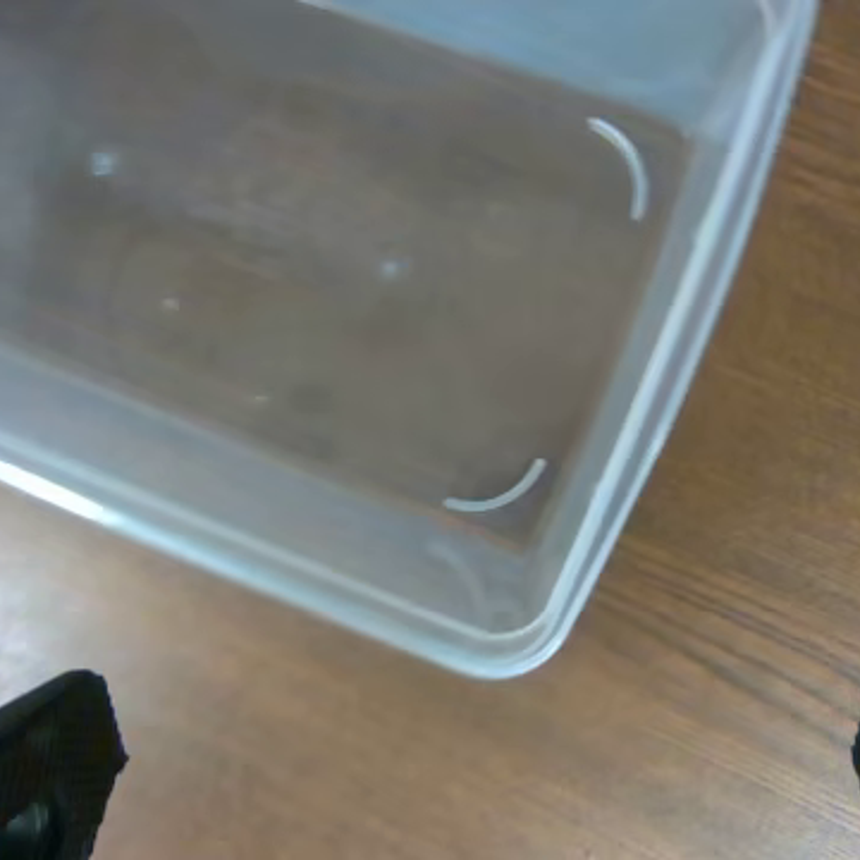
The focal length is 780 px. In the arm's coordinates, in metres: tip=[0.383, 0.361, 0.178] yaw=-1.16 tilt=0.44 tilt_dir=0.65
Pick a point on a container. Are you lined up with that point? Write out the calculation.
Container: at (259, 263)
Spot straight below the gripper: (537, 520)
Gap right in the picture ≈ -0.107 m
Gap up in the picture ≈ 0.096 m
Picture right, in the arm's axes = (cos(yaw), sin(yaw)) = (cos(-1.16), sin(-1.16)) = (0.399, -0.917)
Picture up, in the arm's axes = (-sin(yaw), cos(yaw)) = (0.917, 0.399)
Move = gap right · picture right + gap up · picture up = -0.107 · (0.399, -0.917) + 0.096 · (0.917, 0.399) = (0.045, 0.136) m
New position = tip + move = (0.383, 0.361) + (0.045, 0.136) = (0.428, 0.497) m
Distance to move = √(0.045² + 0.136²) = 0.143 m
Lined up (within 0.02 m)? 0.143 ≥ 0.02, so no
